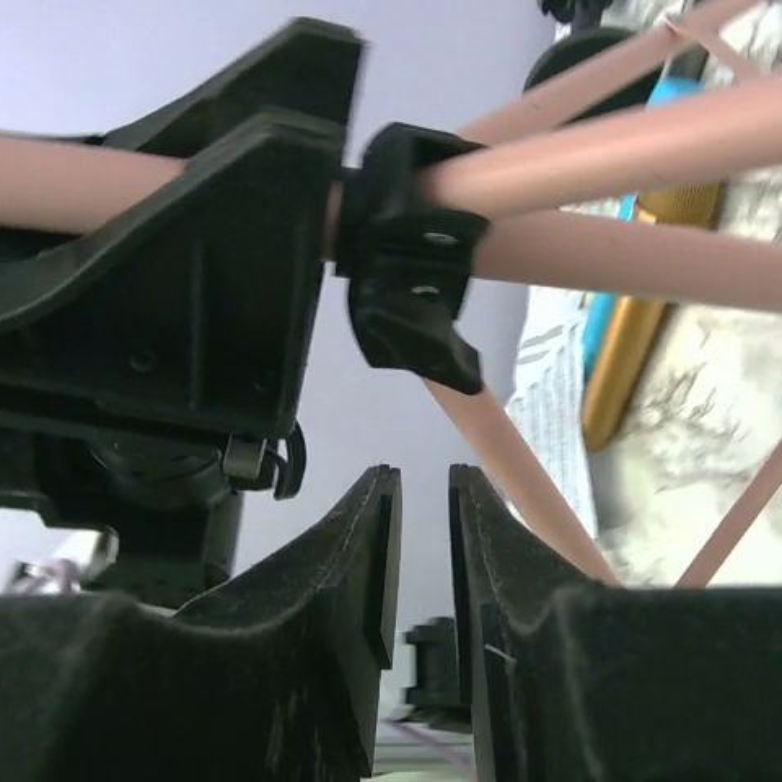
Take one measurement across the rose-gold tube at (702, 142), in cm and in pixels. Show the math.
Actual size ≈ 1.3 cm
Edges: (691, 97), (712, 179)
Apparent size = √((712 − 691)² + (179 − 97)²) = 85 px
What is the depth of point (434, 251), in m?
0.133
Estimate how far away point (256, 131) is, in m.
0.111
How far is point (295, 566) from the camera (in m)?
0.088
